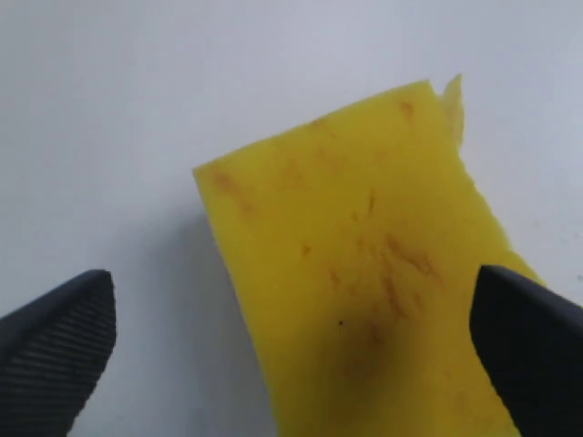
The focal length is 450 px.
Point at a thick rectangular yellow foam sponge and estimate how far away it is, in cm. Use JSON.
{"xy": [364, 274], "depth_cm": 15.3}
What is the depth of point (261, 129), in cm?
23.5
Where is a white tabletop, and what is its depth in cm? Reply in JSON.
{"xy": [138, 109], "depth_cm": 24.5}
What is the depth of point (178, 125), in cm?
24.1
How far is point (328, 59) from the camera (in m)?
0.24
